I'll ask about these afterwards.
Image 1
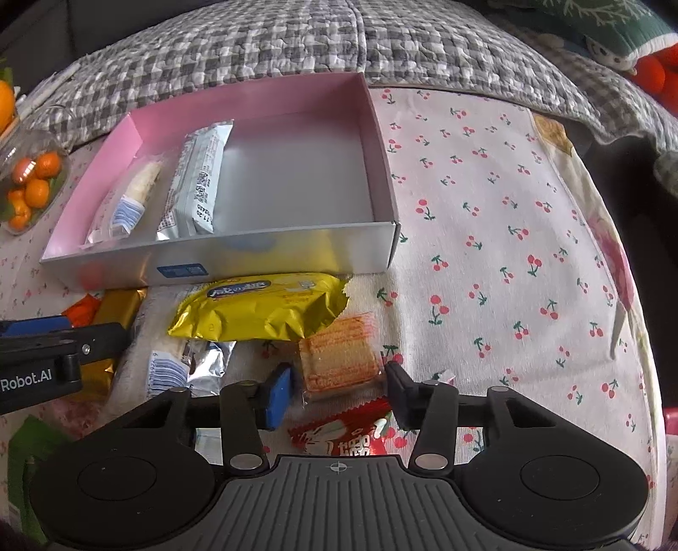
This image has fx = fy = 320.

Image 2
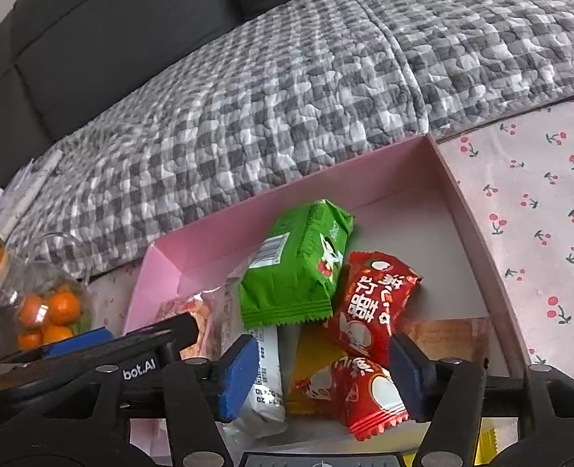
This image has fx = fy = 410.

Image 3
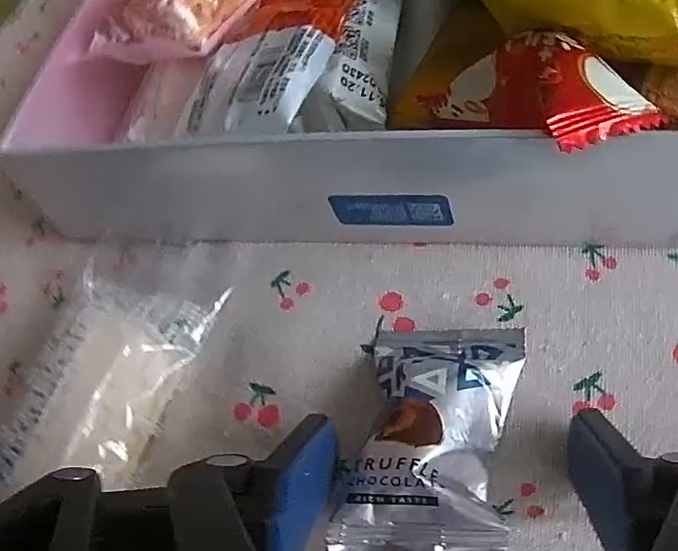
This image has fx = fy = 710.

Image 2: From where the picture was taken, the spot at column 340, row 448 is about 162 mm away.
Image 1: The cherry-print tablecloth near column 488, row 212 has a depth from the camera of 213 mm.
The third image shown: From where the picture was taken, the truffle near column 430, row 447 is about 145 mm away.
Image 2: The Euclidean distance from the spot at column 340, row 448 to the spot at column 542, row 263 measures 158 mm.
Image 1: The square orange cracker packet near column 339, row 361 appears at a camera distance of 129 mm.
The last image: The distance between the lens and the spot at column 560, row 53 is 155 mm.
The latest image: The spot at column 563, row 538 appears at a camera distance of 145 mm.
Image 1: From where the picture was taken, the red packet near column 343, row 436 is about 130 mm away.
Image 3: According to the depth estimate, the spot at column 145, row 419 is 191 mm from the camera.
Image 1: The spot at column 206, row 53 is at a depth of 255 mm.
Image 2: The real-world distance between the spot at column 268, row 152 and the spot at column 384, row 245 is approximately 131 mm.
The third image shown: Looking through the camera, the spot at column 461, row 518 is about 139 mm away.
